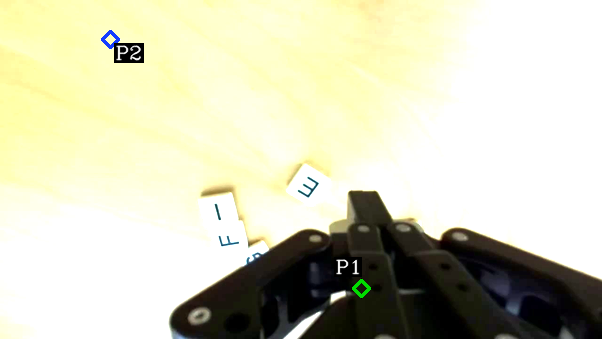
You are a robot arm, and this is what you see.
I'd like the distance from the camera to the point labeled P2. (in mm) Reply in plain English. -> The estimated depth of the point labeled P2 from the camera is 161 mm.
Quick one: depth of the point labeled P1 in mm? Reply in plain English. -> The depth at the point labeled P1 is 89 mm.
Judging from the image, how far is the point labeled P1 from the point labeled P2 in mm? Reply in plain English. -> The 3D distance between the point labeled P1 and the point labeled P2 comes to 157 mm.
